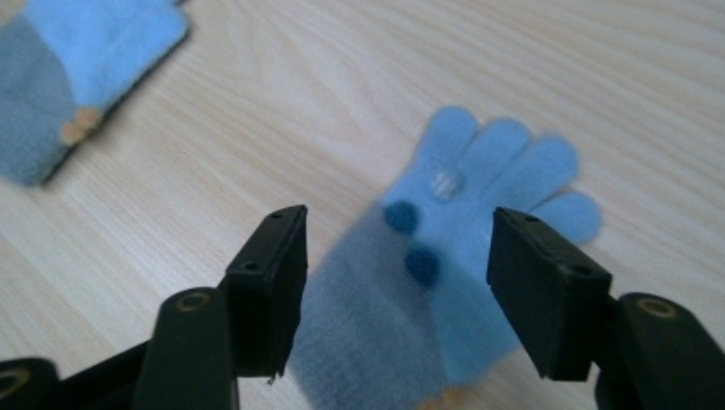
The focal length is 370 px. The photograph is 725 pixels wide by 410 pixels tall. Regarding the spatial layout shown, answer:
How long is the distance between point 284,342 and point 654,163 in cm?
15.0

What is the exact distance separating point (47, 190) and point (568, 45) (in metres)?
0.239

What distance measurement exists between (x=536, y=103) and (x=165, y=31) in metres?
0.168

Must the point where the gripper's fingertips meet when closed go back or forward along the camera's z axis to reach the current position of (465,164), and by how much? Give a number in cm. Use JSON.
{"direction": "forward", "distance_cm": 2.9}

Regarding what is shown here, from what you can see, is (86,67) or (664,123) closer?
(664,123)

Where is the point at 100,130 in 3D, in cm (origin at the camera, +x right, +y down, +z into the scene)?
(-12.2, -3.5, 17.2)

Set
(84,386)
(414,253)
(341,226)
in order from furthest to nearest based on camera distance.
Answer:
(341,226) → (414,253) → (84,386)

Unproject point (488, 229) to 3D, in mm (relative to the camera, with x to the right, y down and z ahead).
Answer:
(46, 9, 134)

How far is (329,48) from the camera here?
0.168 meters

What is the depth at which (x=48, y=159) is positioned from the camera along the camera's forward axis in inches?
6.32

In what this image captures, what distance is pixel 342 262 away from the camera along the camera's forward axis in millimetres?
134

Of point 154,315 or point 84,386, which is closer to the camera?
point 84,386

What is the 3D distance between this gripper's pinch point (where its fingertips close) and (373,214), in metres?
0.025

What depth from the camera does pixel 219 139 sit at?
164mm

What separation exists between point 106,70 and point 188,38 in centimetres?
3.9

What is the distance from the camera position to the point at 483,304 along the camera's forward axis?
0.128 metres

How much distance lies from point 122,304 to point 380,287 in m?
0.109

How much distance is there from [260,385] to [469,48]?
161 mm

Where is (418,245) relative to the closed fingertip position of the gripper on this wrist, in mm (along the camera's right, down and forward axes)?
(11, 5, 18)

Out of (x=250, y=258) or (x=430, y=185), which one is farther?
(x=430, y=185)

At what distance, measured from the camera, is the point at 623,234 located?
137mm

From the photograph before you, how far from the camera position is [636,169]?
14.2 centimetres

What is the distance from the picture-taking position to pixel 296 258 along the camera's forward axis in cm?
9.0

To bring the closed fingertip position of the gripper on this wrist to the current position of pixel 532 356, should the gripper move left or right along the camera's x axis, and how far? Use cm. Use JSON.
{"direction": "right", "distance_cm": 2.8}

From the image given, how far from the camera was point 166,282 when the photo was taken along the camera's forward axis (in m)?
0.153

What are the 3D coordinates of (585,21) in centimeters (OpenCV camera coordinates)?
(9.6, -7.9, 15.6)

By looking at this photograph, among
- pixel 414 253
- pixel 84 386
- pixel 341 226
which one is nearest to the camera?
pixel 84 386
